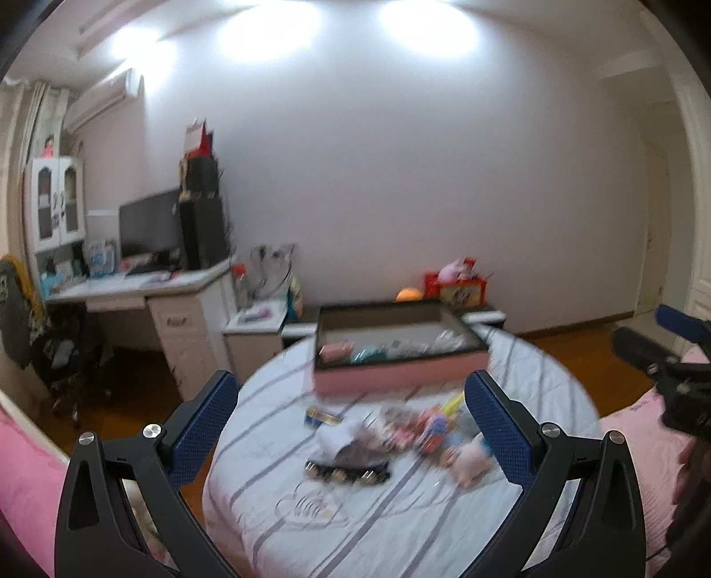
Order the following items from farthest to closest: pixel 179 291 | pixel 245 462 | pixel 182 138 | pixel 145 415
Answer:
pixel 182 138 > pixel 145 415 > pixel 179 291 > pixel 245 462

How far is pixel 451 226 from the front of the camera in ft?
5.057

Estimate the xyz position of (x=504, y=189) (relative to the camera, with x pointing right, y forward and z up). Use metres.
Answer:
(1.010, 1.475, 0.667)

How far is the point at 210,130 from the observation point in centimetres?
129.4

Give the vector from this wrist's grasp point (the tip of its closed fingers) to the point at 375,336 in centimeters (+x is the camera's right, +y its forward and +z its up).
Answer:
(5.6, 43.6, -5.6)

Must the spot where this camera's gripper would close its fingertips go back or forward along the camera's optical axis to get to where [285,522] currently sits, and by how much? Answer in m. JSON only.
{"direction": "forward", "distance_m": 0.060}

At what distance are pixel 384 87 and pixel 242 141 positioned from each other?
889 mm

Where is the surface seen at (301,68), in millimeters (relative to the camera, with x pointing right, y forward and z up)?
(-283, 1208, 1334)

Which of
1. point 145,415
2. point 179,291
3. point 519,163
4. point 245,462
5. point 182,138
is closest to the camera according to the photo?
point 245,462

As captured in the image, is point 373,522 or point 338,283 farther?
point 338,283

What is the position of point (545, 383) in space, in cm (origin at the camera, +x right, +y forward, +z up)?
(32.4, 34.8, -14.9)

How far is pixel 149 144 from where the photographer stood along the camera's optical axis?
1275 millimetres

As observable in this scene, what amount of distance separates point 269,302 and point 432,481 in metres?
1.446

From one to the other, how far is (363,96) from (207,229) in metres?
1.141

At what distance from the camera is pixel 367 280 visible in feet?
5.308

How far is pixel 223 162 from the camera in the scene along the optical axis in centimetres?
136.7

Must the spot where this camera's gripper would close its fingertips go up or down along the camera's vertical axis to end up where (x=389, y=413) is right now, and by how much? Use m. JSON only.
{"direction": "down", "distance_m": 0.109}

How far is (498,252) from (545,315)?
0.747 meters

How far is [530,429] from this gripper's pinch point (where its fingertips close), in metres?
0.088

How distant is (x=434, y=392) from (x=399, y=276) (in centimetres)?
127.1

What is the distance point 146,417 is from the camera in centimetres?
114.0

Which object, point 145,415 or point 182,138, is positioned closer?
point 145,415

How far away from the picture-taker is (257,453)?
0.279 metres

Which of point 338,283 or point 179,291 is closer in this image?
point 179,291

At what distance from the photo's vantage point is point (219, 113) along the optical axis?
1.265m

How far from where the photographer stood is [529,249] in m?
1.600

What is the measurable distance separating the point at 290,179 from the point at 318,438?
1428 mm
